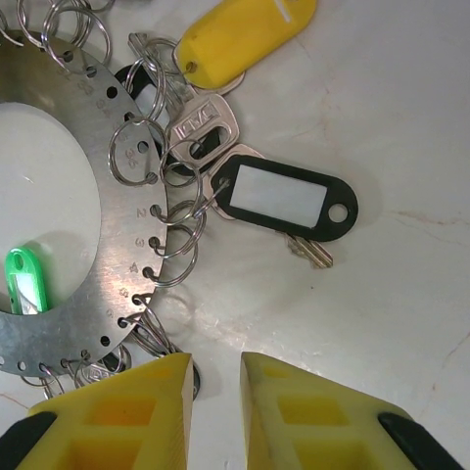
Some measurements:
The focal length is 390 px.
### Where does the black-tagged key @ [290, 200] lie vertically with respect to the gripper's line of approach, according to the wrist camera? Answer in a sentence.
The up/down offset of the black-tagged key @ [290, 200] from the tool axis, in the gripper frame, is 24 mm up.

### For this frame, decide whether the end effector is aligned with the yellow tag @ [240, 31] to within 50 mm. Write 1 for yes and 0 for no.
0

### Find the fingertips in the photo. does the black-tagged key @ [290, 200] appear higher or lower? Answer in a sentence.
The black-tagged key @ [290, 200] is higher in the photo.

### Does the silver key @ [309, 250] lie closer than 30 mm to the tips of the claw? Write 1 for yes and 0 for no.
0

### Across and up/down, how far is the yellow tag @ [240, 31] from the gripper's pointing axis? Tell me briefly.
Move the gripper 7 mm right and 75 mm up.

